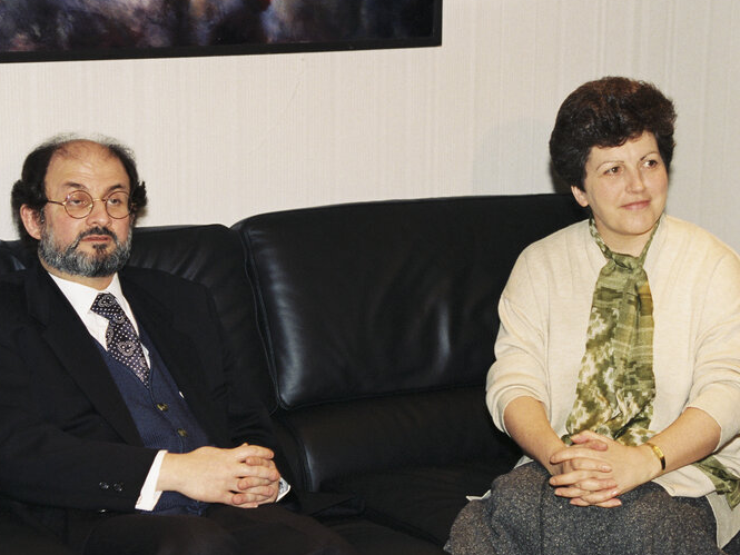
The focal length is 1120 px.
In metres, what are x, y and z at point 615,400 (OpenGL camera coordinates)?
(0.53, -0.27, -2.42)

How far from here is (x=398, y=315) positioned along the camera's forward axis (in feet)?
9.20

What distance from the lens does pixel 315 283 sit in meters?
2.73

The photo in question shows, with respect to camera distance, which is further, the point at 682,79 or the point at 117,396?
the point at 682,79

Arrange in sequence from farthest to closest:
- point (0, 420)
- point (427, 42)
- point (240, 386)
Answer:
point (427, 42), point (240, 386), point (0, 420)

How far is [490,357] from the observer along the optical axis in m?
2.88

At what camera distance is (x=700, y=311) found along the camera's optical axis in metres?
2.40

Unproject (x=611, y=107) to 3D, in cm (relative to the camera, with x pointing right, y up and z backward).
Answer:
(53, 37, -244)

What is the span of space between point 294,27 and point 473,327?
0.91m

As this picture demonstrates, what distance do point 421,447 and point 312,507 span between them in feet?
1.43

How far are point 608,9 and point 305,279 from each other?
53.8 inches

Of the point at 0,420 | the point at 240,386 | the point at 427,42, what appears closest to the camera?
the point at 0,420

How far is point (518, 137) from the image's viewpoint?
333 centimetres

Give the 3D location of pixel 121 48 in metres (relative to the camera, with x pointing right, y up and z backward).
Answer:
(-0.61, 0.56, -2.73)

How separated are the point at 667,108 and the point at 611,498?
0.88 metres

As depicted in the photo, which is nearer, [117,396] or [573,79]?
[117,396]

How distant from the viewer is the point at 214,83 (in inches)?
113

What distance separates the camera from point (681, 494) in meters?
2.27

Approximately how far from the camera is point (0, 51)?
2.59m

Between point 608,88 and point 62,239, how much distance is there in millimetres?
1229

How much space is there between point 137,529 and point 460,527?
2.15 ft

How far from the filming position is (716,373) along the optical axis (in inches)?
92.2

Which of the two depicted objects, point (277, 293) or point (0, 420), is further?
point (277, 293)
